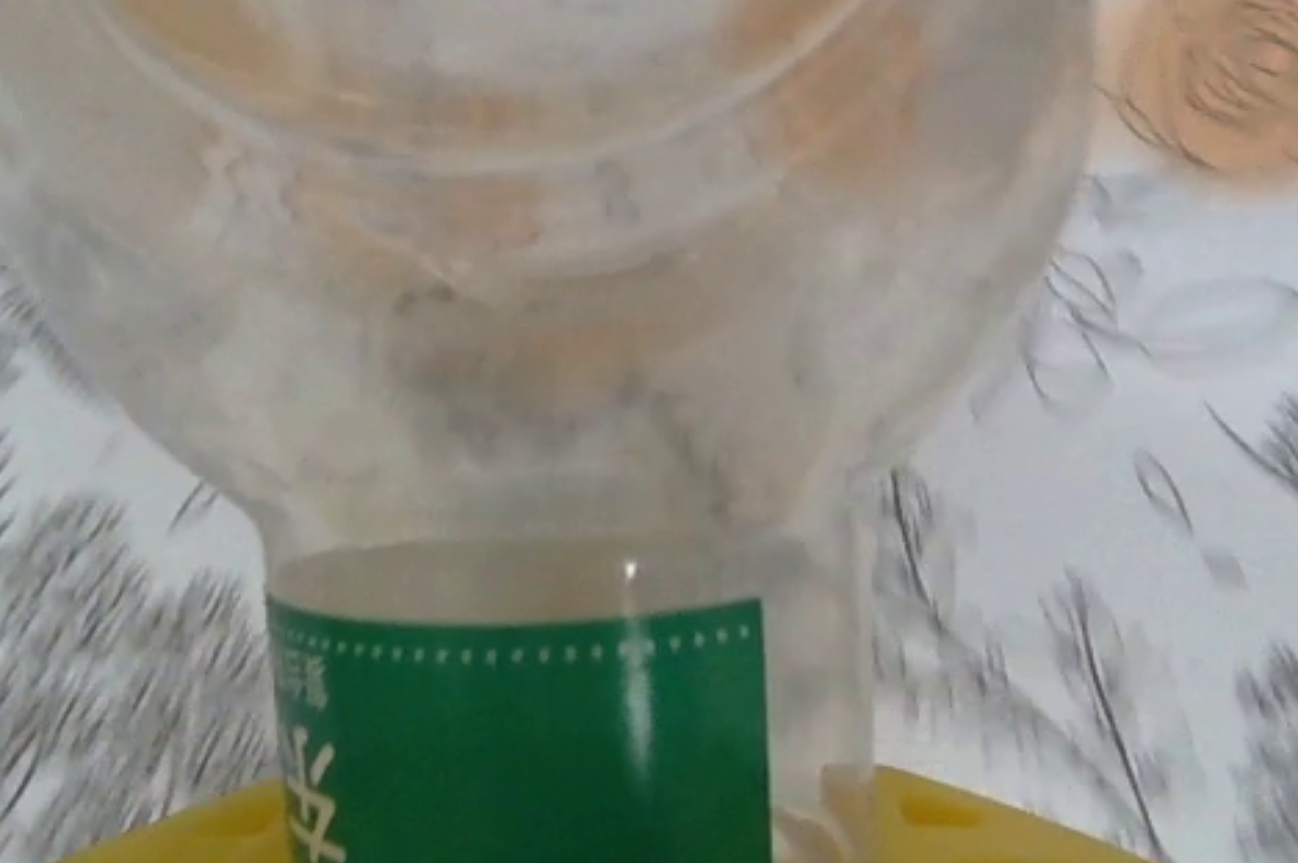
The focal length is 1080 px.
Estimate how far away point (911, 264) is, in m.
0.120
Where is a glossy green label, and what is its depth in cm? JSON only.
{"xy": [516, 792], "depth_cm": 6.1}
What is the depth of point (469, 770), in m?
0.061
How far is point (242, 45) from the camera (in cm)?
11.9
